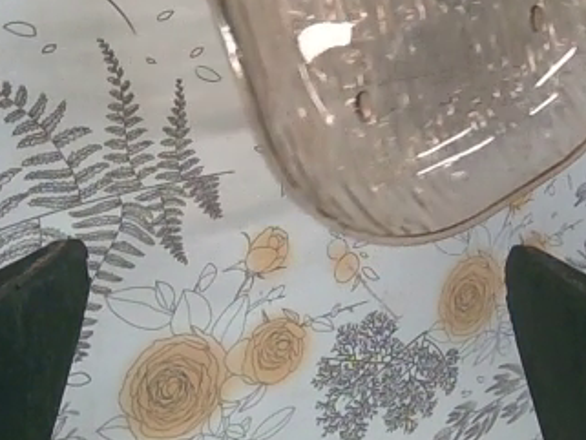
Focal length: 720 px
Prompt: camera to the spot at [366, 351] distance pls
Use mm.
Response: 301 millimetres from the camera.

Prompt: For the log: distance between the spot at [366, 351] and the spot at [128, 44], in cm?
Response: Roughly 15.9 centimetres in a straight line.

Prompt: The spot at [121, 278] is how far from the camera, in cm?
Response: I'd estimate 23.1 centimetres.

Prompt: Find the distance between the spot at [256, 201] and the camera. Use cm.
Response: About 25.3 centimetres from the camera.

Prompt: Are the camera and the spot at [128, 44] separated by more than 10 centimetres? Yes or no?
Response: yes

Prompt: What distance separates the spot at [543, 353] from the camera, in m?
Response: The depth is 0.127 metres.

